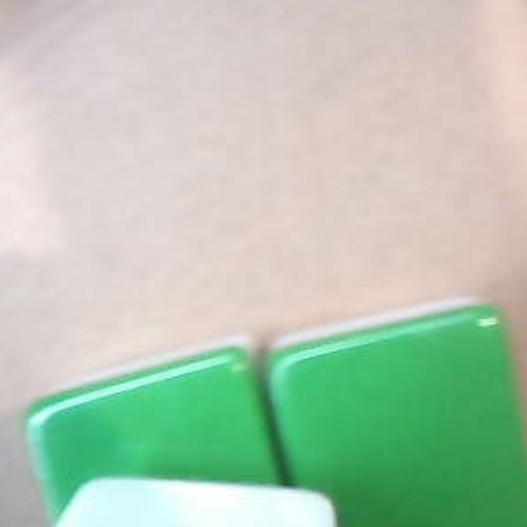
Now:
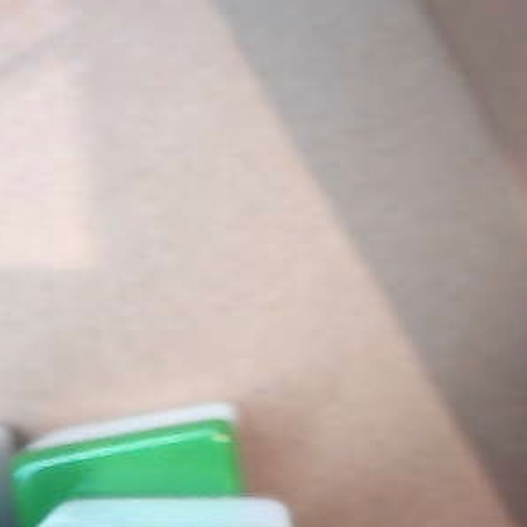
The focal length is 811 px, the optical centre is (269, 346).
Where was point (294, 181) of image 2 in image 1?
out of view
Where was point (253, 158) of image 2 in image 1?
[488, 31]
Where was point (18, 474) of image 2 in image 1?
[279, 368]
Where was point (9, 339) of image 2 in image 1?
[231, 242]
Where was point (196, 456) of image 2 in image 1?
[468, 342]
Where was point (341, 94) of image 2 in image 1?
out of view
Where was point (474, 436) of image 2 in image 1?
out of view
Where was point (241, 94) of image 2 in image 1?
out of view
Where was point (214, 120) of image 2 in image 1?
out of view
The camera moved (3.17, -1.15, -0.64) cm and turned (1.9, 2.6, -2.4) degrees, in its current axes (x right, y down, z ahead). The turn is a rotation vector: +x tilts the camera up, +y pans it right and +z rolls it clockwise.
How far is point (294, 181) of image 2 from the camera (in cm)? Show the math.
In image 1: out of view, so can't triangulate
Depth ~ 13.2 cm
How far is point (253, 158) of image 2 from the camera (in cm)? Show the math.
In image 1: (488, 31)
Lens distortion: small
Corrected for the turn = (488, 31) rotated by (-1.9, -2.6, 2.4) degrees = (459, 73)
Shift in x = 459 - 253 = 206 px
Pixels from centre = 459 - 269 = 190 px
Depth = (focal length * move right - pixels from centre * move ahead) / shift = (811 * 3.17 - 190 * (-0.64)) / 206 = (2570.87 - (-121.6)) / 206 = 2692.47 / 206 = 13.1 cm
